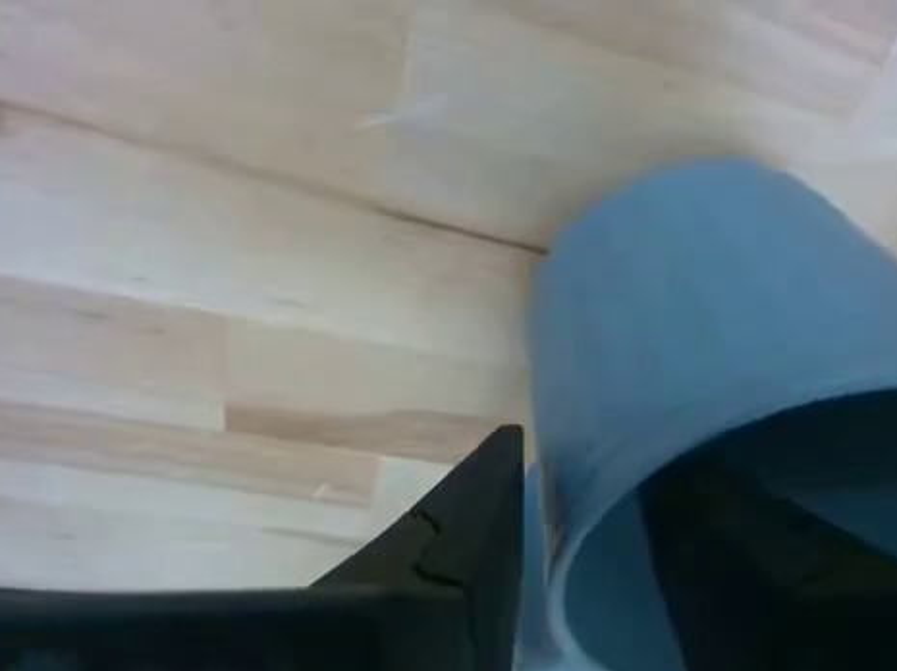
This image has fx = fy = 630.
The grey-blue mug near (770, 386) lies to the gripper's right.
